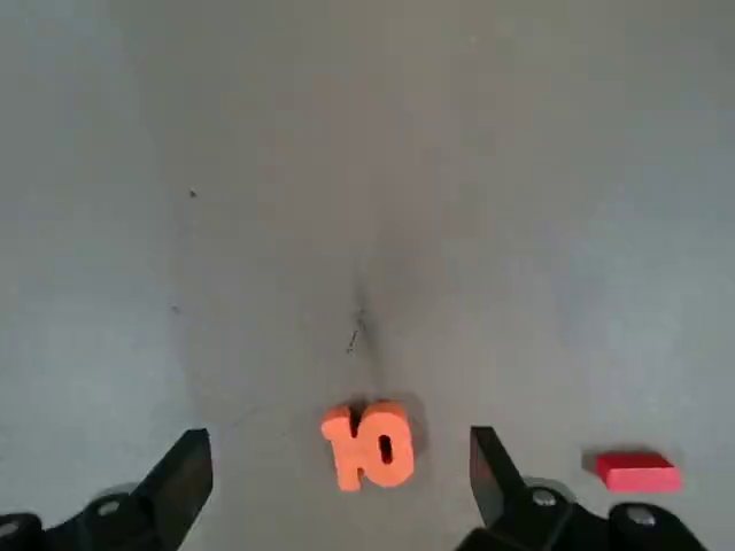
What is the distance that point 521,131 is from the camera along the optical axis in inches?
7.61

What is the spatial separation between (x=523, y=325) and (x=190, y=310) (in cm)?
15.7

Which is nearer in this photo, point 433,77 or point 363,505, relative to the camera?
point 433,77

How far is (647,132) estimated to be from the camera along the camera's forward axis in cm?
19.0

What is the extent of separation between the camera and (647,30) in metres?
0.185

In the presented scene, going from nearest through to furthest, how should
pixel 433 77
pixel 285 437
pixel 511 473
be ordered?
pixel 511 473
pixel 433 77
pixel 285 437

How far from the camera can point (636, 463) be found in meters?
0.203

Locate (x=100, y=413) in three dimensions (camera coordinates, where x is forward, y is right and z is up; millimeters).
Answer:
(222, -136, -69)

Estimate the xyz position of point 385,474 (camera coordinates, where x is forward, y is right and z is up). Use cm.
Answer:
(20.3, 0.7, -9.1)

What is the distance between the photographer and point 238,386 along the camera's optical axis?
21.6 cm

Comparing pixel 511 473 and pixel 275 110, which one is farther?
pixel 275 110

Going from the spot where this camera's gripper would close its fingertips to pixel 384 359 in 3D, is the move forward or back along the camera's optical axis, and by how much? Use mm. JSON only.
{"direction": "forward", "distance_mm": 55}

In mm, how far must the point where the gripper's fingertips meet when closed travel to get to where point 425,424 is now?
70

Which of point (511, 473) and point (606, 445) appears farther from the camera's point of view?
point (606, 445)

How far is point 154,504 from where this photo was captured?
0.105 metres

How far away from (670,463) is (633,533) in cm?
14.9

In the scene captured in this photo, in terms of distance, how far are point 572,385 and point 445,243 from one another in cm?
8.9

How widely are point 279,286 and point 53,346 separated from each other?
0.119 metres

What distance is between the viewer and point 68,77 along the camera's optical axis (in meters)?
0.201

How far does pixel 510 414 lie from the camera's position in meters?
0.210

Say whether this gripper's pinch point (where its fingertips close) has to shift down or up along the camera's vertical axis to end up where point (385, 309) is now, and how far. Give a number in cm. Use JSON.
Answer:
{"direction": "up", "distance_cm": 4.0}

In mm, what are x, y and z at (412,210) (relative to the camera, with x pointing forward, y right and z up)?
(200, 20, 30)

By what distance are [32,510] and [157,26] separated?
0.822 feet

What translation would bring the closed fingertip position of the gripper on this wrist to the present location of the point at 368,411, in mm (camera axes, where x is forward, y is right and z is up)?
(50, 8, -7)

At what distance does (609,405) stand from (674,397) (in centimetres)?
3.0

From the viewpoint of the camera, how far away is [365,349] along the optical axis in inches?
8.28

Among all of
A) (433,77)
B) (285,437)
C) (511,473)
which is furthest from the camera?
(285,437)
